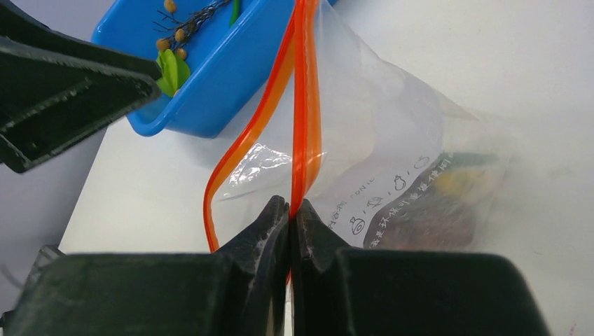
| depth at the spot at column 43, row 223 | 642 mm |
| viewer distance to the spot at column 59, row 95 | 166 mm |
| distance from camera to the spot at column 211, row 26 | 585 mm |
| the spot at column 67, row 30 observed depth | 595 mm |
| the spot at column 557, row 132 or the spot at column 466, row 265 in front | the spot at column 466, row 265 |
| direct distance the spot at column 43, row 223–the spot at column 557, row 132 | 890 mm |
